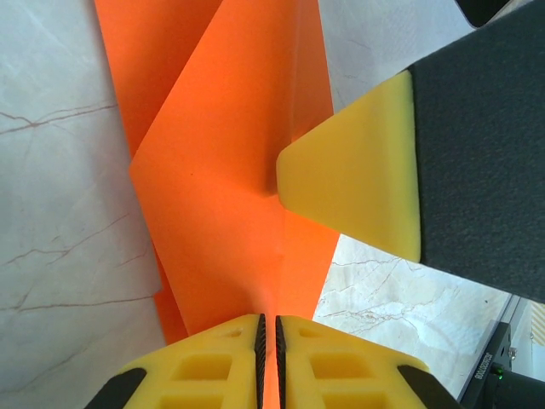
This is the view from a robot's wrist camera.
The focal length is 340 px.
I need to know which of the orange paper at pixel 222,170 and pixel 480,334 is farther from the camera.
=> pixel 480,334
